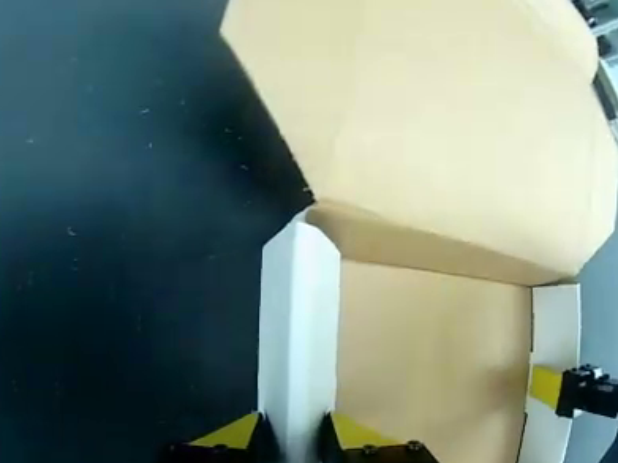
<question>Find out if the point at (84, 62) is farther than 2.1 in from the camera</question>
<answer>yes</answer>
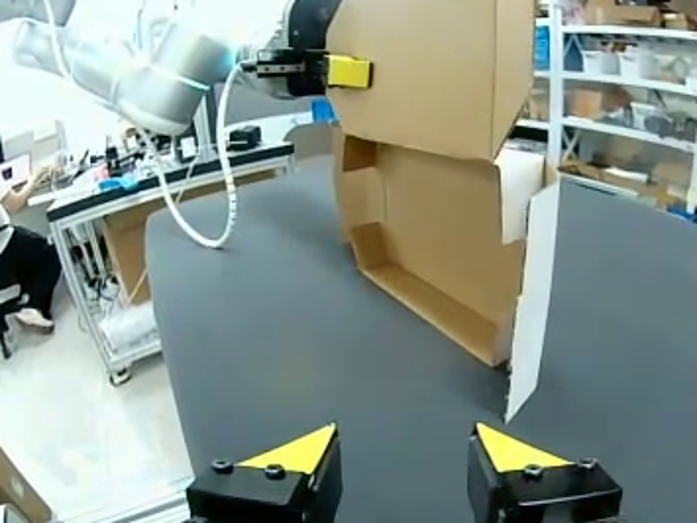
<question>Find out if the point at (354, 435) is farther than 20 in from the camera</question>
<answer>no</answer>
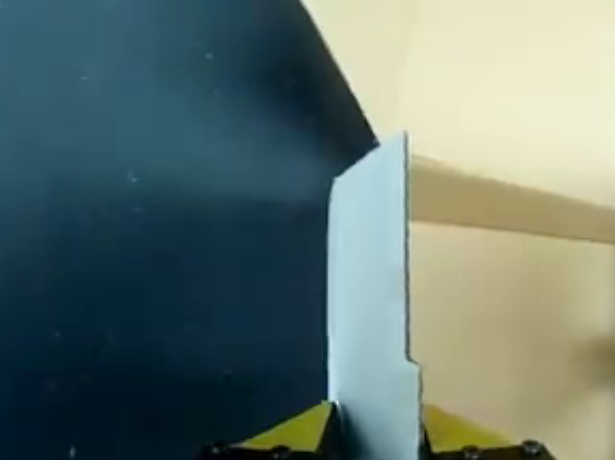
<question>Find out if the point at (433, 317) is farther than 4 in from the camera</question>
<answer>yes</answer>
